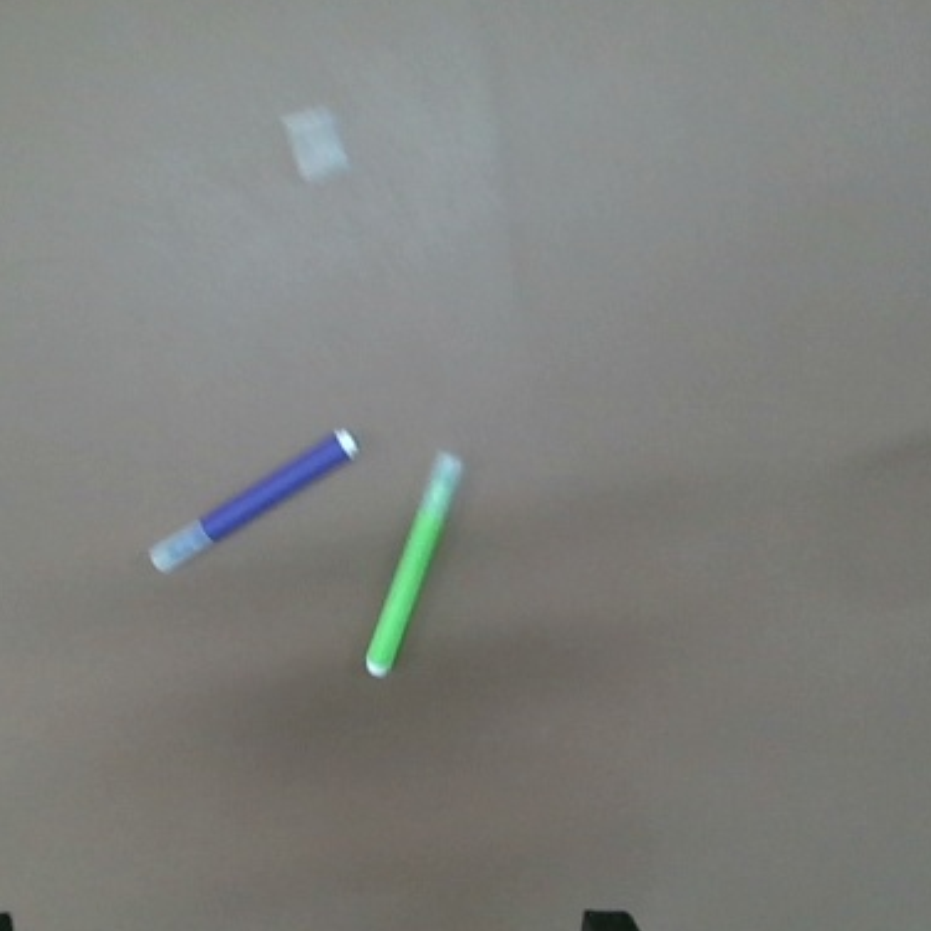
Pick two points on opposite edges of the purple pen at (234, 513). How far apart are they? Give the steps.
Actual span ≈ 13.5 cm
Endpoints: (153, 564), (353, 439)
Apparent span = √((353 - 153)² + (564 - 439)²) = 236 px
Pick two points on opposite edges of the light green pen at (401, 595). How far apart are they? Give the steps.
Actual span ≈ 13.3 cm
Endpoints: (373, 676), (452, 457)
Apparent span = √((452 - 373)² + (676 - 457)²) = 233 px
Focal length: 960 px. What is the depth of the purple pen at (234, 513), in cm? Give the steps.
Distance = focal length · actual span / apparent span = 960 · 13.5 / 236 = 54.9 cm
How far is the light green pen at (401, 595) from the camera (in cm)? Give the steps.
Distance = focal length · actual span / apparent span = 960 · 13.3 / 233 = 54.8 cm
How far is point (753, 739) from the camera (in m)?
0.565
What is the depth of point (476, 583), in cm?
54.8
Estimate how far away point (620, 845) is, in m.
0.584
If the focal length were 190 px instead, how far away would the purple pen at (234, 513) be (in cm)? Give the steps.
Distance = focal length · actual span / apparent span = 190 · 13.5 / 236 = 10.9 cm
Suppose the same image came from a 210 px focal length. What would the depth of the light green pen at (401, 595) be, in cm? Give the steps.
Distance = focal length · actual span / apparent span = 210 · 13.3 / 233 = 12.0 cm
